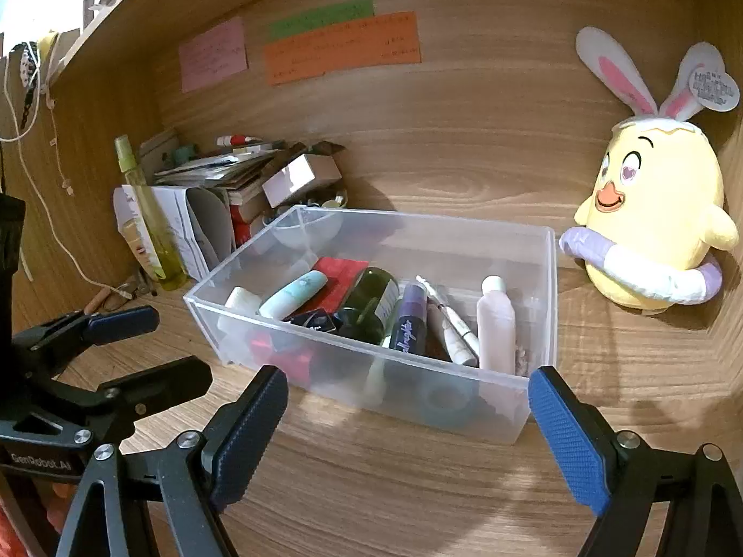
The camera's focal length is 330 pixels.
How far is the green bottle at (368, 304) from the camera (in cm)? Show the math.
Actual size ≈ 3.9 cm
Edges: (345, 296), (391, 312)
Size in the image = √((391 − 345)² + (312 − 296)²) = 49 px
Distance = focal length × actual size ÷ size in the image = 330 × 3.9 ÷ 49 = 26.3 cm
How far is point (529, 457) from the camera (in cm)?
17.9
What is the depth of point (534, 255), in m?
0.275
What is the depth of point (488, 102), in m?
0.318
